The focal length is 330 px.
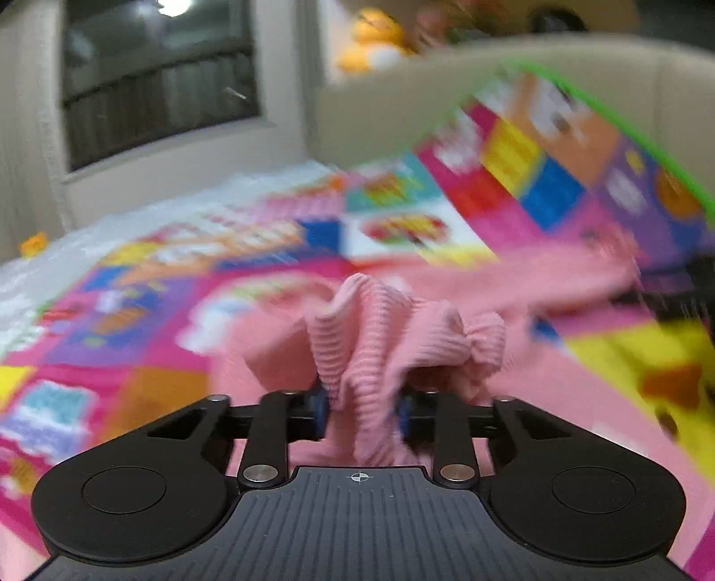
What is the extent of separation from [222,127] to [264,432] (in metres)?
2.182

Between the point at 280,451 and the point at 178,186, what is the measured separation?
7.165 ft

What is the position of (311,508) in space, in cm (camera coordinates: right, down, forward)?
(-0.9, 3.8, 5.1)

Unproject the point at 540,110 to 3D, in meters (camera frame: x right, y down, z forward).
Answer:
(0.266, -0.274, 0.384)

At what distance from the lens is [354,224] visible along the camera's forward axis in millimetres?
539

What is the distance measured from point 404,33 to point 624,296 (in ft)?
4.281

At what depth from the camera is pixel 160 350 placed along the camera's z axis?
0.278 metres

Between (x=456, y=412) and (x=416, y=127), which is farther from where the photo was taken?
(x=416, y=127)

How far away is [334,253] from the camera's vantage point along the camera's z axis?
0.440 m

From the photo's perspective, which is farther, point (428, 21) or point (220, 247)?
point (428, 21)

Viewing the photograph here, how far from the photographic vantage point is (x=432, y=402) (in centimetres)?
9.7

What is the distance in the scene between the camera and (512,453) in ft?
0.221

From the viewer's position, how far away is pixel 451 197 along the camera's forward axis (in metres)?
0.568

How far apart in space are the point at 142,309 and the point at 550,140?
0.597 metres

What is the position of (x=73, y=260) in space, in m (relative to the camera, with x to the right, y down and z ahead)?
(-0.727, -0.091, 0.611)

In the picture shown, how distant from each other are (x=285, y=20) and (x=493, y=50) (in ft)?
6.091

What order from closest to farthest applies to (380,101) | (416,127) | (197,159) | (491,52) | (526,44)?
(526,44) → (491,52) → (416,127) → (380,101) → (197,159)

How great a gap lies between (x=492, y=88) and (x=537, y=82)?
0.316 ft

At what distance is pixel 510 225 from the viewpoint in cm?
45.5

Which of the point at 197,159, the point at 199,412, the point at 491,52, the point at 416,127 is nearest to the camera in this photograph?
the point at 199,412

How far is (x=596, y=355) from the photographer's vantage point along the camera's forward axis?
0.747ft

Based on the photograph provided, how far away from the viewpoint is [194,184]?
1.843 meters
